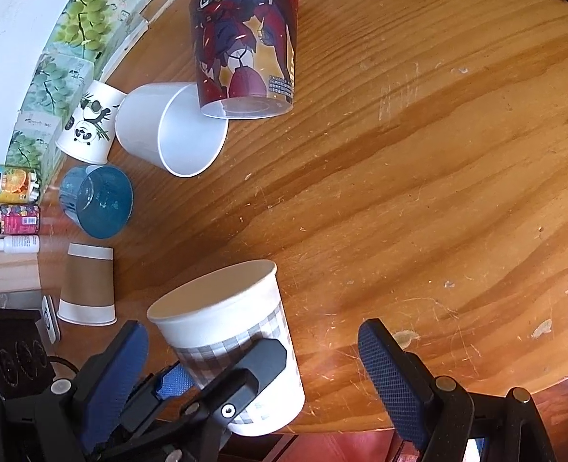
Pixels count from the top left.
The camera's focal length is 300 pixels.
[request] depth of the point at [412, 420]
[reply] Estimated at 2.6 inches.
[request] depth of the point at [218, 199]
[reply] Estimated at 8.3 inches.
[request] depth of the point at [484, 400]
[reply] Estimated at 2.6 inches.
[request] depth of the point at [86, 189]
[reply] Estimated at 8.9 inches.
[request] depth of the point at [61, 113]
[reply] Estimated at 16.9 inches.
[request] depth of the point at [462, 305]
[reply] Estimated at 5.0 inches.
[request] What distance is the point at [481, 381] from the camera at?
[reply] Close to 4.6 inches.
